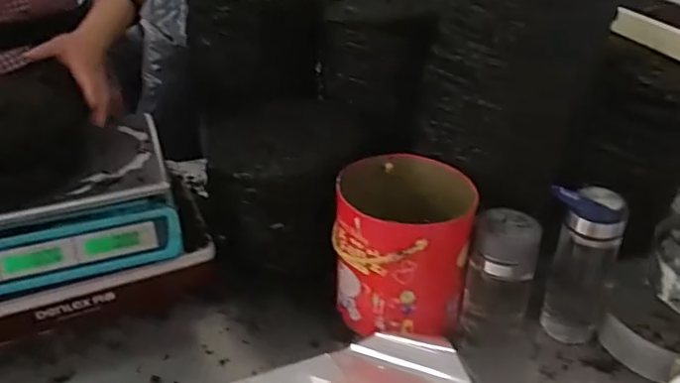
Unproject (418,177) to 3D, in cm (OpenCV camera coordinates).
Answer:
(10.5, -1.9, 79.1)

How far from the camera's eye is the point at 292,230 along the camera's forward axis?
80.0cm

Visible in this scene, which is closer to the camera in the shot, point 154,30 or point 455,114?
point 455,114

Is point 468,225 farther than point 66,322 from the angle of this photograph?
No

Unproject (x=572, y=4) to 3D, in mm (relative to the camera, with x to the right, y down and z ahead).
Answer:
(268, -215, 686)

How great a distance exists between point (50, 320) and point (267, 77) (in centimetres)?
46.3

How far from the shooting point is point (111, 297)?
30.87 inches

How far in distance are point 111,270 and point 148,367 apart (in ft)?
0.447

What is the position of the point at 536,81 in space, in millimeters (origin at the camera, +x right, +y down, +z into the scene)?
(241, -134, 728)

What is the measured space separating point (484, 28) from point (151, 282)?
533 millimetres

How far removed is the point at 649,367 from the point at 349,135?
472mm

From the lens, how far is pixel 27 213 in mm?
693

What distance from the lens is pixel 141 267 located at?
0.782 metres

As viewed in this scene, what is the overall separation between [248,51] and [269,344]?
43.3 cm

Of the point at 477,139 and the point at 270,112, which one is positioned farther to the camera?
the point at 270,112

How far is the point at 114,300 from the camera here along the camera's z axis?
78.7cm

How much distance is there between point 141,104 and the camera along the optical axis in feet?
5.934

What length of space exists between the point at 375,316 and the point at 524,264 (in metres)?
0.191

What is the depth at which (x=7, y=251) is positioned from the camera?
70.4 cm

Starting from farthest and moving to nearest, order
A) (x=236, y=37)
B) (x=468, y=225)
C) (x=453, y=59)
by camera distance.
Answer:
(x=236, y=37) > (x=453, y=59) > (x=468, y=225)

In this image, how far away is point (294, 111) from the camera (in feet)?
3.294

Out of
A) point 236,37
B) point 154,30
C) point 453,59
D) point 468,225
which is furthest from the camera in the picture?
point 154,30

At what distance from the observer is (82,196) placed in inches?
28.67
